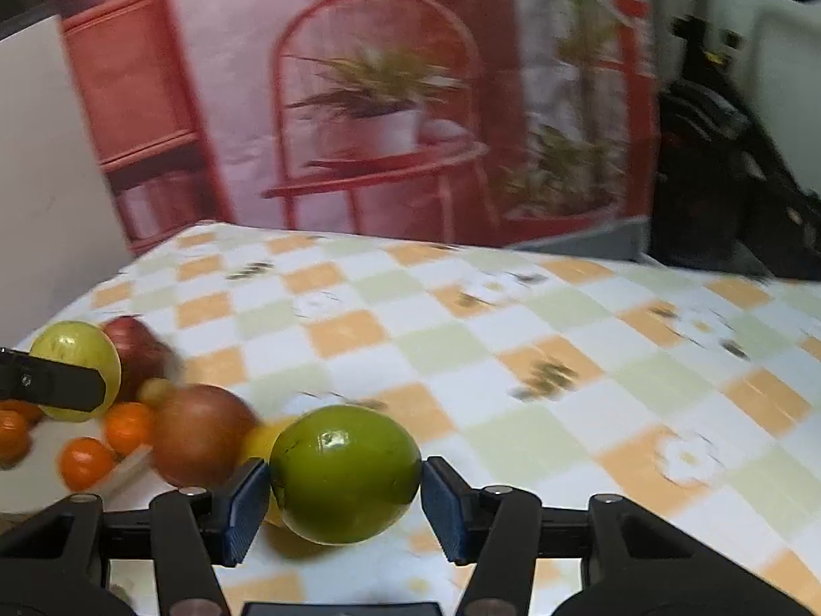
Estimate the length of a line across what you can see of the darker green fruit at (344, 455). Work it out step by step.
Physical size ≈ 4.0 cm
Edges: (342, 545), (346, 403)
Size in pixels = √((346 - 342)² + (545 - 403)²) = 142 px
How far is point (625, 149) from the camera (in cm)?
100.5
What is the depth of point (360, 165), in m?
0.91
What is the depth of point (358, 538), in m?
0.13
